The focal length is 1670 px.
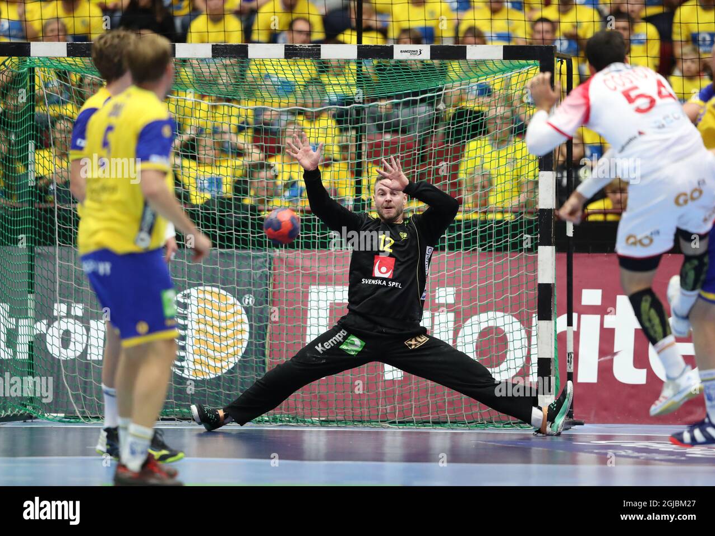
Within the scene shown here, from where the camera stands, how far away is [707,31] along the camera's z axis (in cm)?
2000

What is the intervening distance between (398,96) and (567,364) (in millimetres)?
5084

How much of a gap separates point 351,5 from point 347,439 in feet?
28.3

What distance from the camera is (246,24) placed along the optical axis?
66.2ft

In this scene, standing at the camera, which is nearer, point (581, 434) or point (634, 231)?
point (634, 231)

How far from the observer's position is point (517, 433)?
47.3 feet

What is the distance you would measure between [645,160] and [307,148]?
4462 mm

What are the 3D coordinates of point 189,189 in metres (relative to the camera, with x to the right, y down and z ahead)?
(-1.71, -0.79, 17.02)

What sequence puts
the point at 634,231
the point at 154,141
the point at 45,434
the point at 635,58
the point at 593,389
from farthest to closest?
the point at 635,58 > the point at 593,389 > the point at 45,434 > the point at 634,231 > the point at 154,141

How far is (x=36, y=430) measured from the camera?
1384cm

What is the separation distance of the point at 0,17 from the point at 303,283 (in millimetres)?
6194

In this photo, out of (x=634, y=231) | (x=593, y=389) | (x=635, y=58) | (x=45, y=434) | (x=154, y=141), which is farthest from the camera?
(x=635, y=58)

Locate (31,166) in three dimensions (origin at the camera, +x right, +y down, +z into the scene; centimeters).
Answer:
(-313, -97, 1605)

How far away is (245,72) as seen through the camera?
52.0ft

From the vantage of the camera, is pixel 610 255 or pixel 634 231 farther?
pixel 610 255

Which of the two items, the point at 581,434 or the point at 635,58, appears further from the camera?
the point at 635,58

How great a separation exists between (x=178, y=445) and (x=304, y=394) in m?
4.32

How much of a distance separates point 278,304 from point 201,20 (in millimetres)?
5274

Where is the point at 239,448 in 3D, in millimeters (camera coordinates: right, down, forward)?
(-823, 1264, 11704)

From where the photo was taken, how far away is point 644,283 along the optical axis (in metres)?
9.65

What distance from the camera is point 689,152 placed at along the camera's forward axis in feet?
30.4

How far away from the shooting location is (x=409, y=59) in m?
14.4

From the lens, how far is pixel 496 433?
14.5 metres
